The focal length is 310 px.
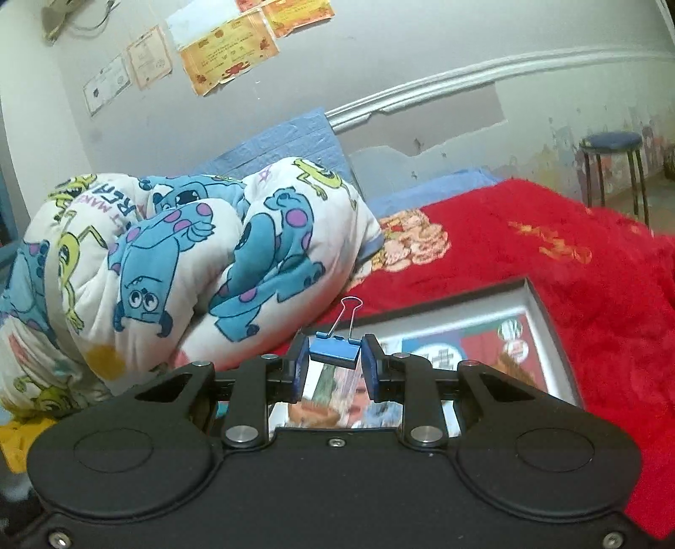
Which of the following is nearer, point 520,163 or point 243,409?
point 243,409

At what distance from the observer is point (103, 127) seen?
3.545ft

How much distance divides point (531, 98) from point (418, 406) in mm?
1504

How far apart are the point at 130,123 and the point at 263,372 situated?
150.7 centimetres

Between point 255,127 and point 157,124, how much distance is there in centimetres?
46.1

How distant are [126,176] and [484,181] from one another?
3.208 ft

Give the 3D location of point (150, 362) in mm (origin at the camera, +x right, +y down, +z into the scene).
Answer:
(-325, 168, 465)

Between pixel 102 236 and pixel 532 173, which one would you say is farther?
pixel 532 173

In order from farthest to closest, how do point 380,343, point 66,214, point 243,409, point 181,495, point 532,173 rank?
point 532,173 > point 66,214 > point 380,343 > point 243,409 > point 181,495

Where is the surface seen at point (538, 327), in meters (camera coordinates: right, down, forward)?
(0.222, 0.067, 0.290)

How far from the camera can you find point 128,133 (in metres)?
1.106

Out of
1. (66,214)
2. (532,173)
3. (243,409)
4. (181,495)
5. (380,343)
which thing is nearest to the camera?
(181,495)

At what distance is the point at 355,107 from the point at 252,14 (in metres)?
0.603

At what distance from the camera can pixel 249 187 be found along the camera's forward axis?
649 mm

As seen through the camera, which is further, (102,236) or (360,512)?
(102,236)

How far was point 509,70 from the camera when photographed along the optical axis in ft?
3.304

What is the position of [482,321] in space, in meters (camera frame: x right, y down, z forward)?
(0.176, 0.067, 0.346)

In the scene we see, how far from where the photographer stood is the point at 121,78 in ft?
3.272

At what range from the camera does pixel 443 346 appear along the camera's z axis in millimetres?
346

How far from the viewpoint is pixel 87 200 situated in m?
0.488

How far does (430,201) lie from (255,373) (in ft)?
2.763

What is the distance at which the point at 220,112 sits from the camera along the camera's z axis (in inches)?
43.33

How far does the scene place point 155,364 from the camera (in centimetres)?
47.3
